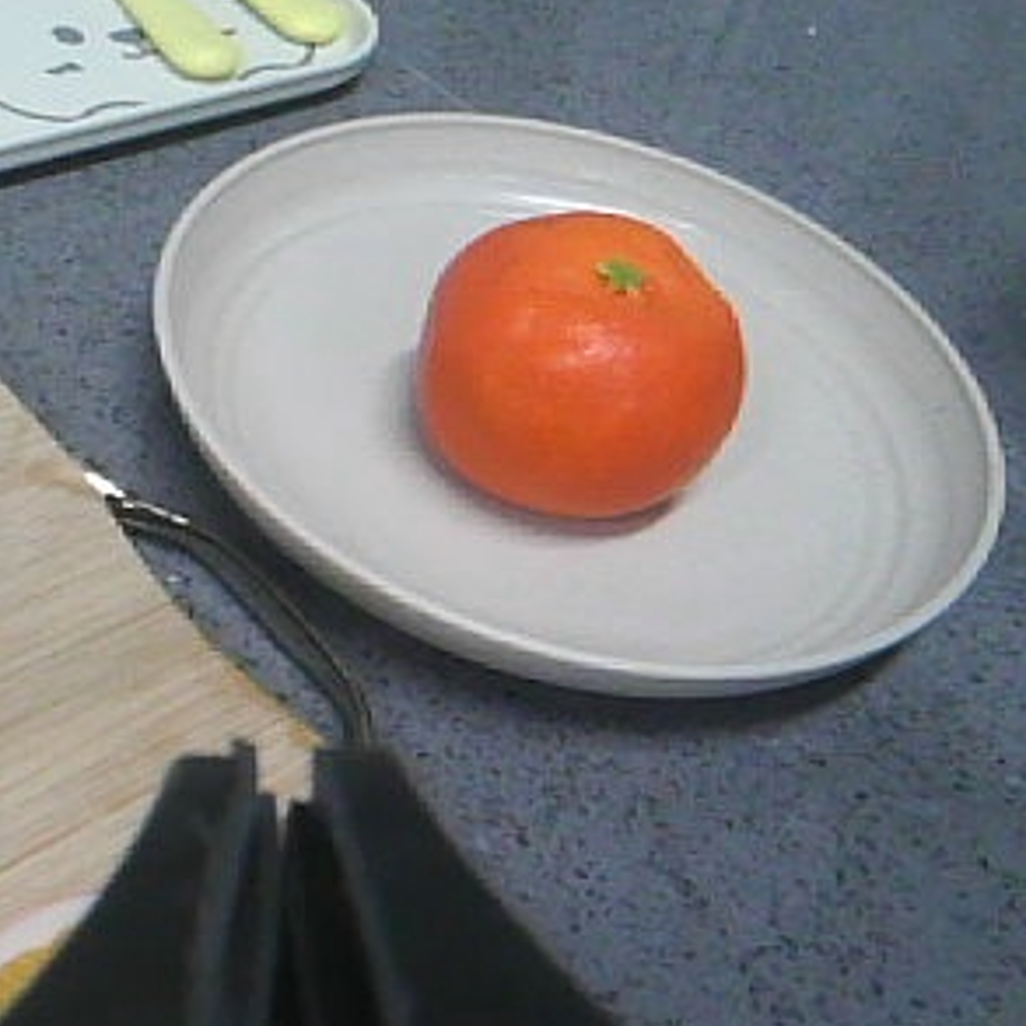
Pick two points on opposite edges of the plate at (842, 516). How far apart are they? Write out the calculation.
Real size ~ 19.3 cm
Edge pixels: (157, 269), (988, 545)
Size in the image = sqrt((988 - 157)**2 + (545 - 269)**2) = 876 px
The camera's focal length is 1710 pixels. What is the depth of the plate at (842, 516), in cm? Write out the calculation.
Distance from the camera = focal length * real size / size in the image = 1710 * 19.3 / 876 = 37.7 cm
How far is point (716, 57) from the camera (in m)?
0.580
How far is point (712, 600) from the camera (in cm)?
38.0
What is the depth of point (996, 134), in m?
0.570
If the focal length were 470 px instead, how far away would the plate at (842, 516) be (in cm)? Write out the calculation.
Distance from the camera = focal length * real size / size in the image = 470 * 19.3 / 876 = 10.4 cm
